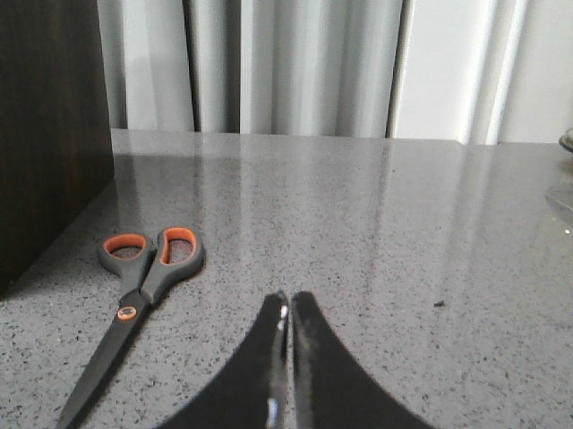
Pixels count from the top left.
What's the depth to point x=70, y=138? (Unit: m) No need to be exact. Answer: 0.37 m
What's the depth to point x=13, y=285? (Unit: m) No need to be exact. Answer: 0.30 m
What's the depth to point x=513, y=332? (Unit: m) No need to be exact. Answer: 0.28 m
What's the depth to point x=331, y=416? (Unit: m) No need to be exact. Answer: 0.06 m
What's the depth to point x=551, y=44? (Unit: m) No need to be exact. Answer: 0.72 m
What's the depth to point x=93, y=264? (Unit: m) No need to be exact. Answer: 0.33 m
